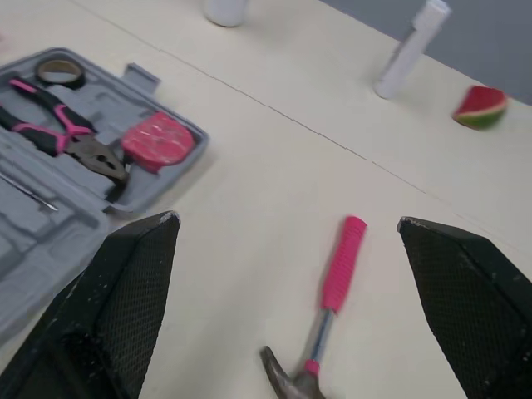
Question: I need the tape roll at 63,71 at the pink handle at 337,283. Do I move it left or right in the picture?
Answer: Right.

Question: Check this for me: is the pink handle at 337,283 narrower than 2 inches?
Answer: Yes.

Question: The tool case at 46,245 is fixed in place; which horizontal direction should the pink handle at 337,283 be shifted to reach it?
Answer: Left.

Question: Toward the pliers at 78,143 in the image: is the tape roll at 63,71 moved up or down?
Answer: Down.

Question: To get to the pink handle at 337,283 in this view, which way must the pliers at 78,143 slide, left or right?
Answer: Right.

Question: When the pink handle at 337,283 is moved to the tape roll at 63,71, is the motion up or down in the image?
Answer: Up.

